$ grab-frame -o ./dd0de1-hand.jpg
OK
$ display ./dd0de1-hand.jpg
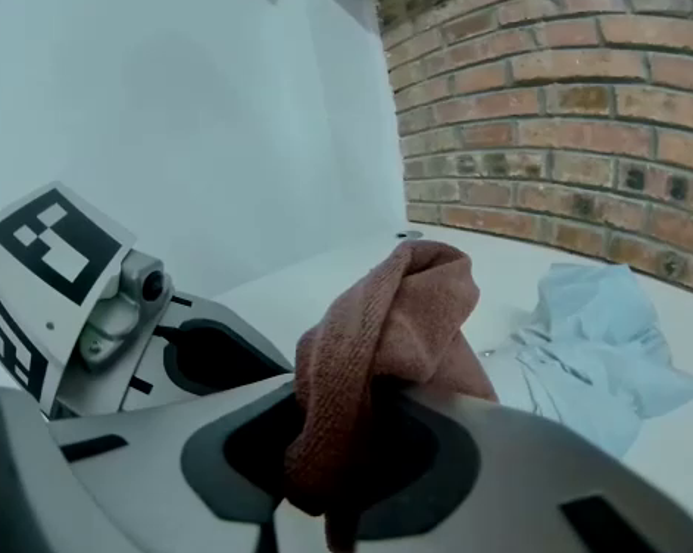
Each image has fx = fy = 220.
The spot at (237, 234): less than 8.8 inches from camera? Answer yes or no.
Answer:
No
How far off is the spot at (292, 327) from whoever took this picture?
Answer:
The spot at (292, 327) has a depth from the camera of 11.3 inches.
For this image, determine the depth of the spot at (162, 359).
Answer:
From the viewpoint of this photo, the spot at (162, 359) is 3.7 inches away.
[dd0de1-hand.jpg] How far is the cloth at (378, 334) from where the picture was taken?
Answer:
Looking through the camera, the cloth at (378, 334) is about 3.4 inches away.
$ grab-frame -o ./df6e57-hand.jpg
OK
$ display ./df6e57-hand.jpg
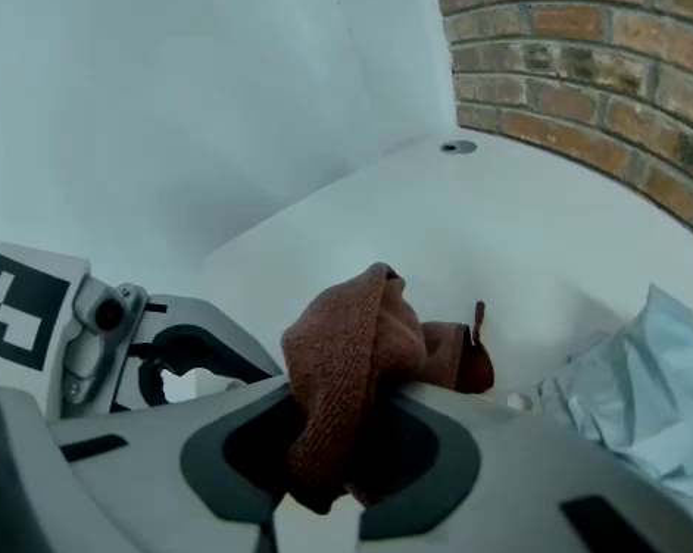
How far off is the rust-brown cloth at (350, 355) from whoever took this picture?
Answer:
In camera coordinates, the rust-brown cloth at (350, 355) has a depth of 3.3 inches.
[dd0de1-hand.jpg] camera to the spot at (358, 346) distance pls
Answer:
Relative to the camera, the spot at (358, 346) sits at a depth of 3.3 inches.
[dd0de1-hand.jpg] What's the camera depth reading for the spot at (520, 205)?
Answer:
The image puts the spot at (520, 205) at a depth of 14.4 inches.
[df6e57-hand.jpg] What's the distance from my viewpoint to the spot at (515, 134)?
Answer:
In camera coordinates, the spot at (515, 134) has a depth of 12.2 inches.
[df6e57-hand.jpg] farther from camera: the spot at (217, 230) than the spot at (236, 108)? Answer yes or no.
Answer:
Yes
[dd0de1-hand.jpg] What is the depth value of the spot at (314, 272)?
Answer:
Judging by eye, the spot at (314, 272) is 16.7 inches from the camera.
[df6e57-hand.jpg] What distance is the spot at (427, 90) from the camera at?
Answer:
The camera is separated from the spot at (427, 90) by 14.0 inches.
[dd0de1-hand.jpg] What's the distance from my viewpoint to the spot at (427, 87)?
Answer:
The camera sees the spot at (427, 87) at a depth of 15.9 inches.
